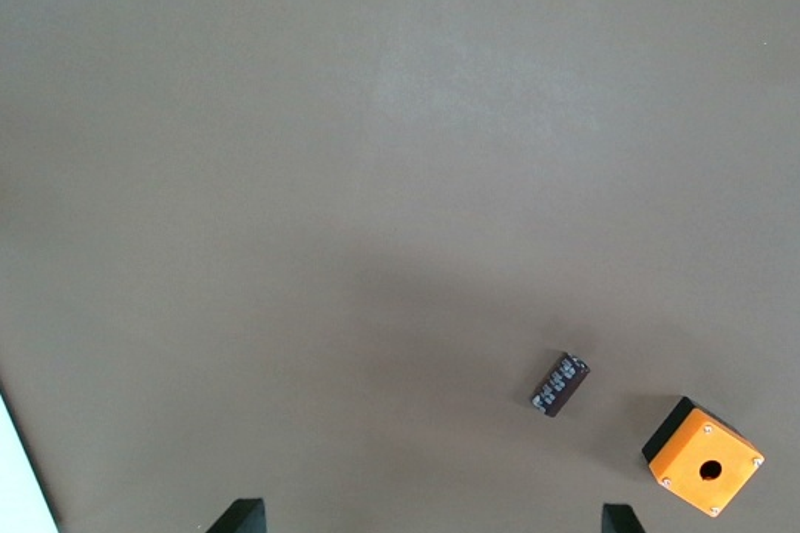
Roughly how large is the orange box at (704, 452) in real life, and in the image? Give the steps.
Physical size ≈ 8.2 cm
Edges: (673, 492), (727, 425)
Apparent size = √((727 - 673)² + (492 - 425)²) = 86 px
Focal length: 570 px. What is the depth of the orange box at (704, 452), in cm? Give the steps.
Depth = focal length · physical size / apparent size = 570 · 8.2 / 86 = 54.3 cm
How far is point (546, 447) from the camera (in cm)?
60.6
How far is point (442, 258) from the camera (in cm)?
56.2
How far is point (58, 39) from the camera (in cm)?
52.3
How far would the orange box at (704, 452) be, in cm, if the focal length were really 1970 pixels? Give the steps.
Depth = focal length · physical size / apparent size = 1970 · 8.2 / 86 = 187.8 cm
